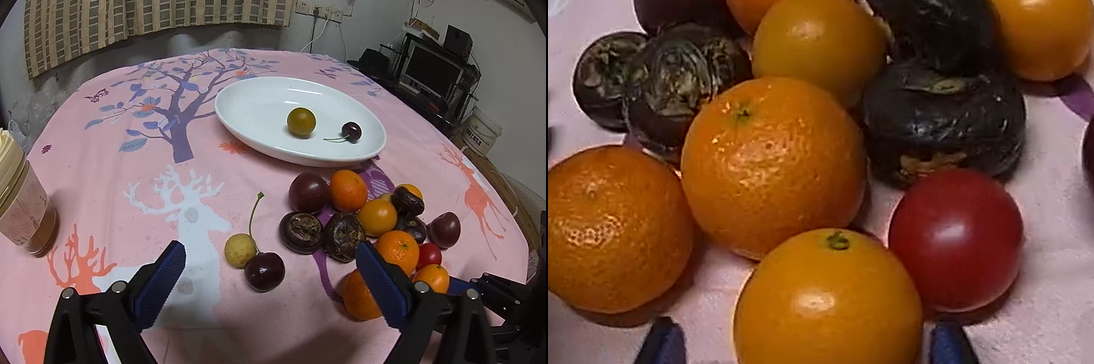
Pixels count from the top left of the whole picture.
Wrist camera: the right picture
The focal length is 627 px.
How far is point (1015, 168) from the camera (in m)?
0.16
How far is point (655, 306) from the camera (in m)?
0.16
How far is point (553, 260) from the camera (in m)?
0.14
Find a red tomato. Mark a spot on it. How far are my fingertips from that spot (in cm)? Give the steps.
Where the fingertips would meet: pixel (814, 347), depth: about 12.9 cm
Red tomato: pixel (956, 240), depth: about 12.1 cm
Ahead = object depth - fingertip depth = 12.1 - 12.9 = -0.8 cm
Right of the fingertips: about 2.8 cm
Down from the fingertips: about -2.3 cm
Distance = sqrt(ahead^2 + right^2 + down^2) = sqrt((-0.8)^2 + 2.8^2 + (-2.3)^2) = 3.7 cm
